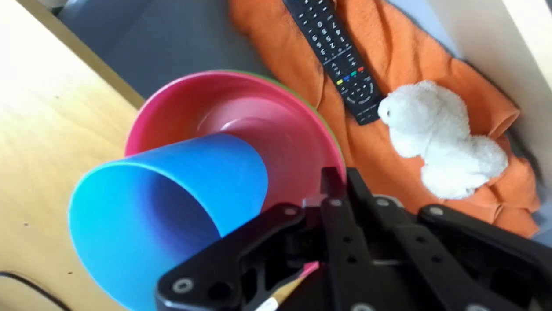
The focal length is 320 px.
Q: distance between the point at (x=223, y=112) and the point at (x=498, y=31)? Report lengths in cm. 29.6 cm
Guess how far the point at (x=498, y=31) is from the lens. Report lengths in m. 0.315 m
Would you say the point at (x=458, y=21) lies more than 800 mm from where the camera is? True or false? False
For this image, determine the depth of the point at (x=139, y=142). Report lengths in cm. 17.2 cm
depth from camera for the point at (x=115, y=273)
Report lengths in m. 0.149 m
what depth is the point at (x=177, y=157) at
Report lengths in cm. 13.9 cm
